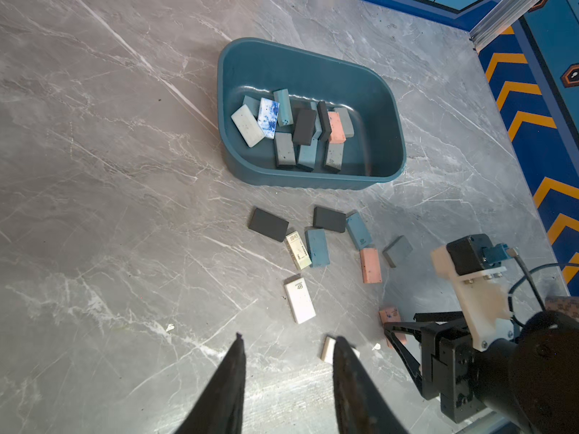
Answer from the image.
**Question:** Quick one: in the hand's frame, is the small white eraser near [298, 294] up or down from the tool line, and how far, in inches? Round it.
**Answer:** Down: 5 inches.

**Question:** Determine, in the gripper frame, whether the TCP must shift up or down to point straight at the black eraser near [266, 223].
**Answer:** Down.

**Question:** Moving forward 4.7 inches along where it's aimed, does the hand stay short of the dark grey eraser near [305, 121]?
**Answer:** Yes.

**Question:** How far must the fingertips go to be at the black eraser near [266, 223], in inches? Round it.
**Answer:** 8 inches.

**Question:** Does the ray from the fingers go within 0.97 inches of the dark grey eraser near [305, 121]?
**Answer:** No.

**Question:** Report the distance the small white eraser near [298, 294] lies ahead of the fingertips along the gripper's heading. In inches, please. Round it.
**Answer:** 6 inches.

